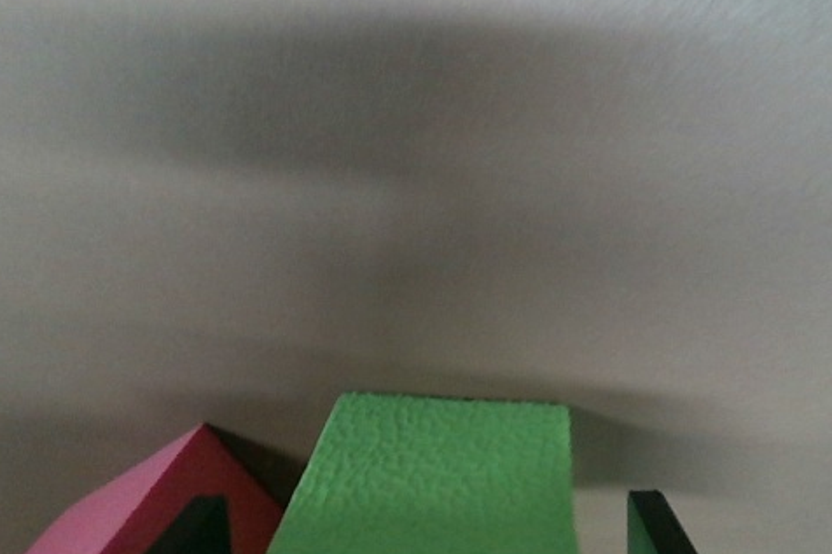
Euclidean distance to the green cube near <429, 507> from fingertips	3.4cm
